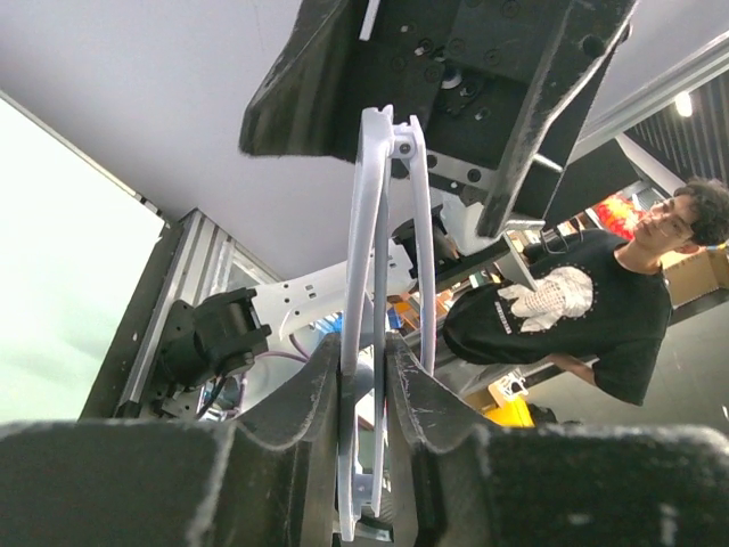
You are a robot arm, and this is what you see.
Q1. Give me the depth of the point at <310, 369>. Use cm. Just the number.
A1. 10.5

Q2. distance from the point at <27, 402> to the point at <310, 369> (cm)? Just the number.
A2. 43.2

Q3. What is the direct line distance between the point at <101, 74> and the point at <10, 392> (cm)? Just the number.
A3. 44.3

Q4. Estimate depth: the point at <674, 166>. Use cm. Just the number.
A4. 382.2

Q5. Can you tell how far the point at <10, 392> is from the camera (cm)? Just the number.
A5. 39.6

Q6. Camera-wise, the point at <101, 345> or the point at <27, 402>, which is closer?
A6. point at <27, 402>

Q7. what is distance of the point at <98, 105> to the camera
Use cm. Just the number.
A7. 63.6

